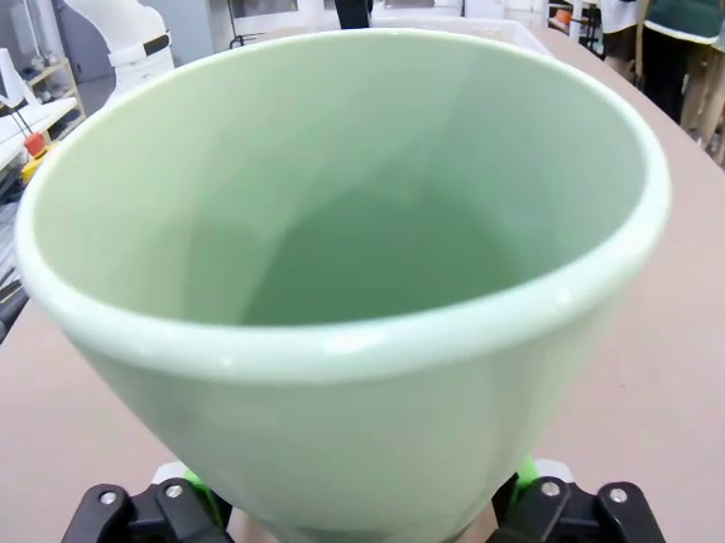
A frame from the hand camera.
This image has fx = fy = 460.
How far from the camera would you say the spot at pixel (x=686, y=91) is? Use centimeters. 169 cm from the camera.
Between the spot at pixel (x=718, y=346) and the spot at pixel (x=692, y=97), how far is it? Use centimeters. My estimate is 221 cm.
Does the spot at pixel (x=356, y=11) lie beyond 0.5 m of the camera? nope
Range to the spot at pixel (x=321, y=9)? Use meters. Around 3.58 m.
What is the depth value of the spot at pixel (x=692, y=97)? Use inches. It's about 66 in away.
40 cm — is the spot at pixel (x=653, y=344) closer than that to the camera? yep
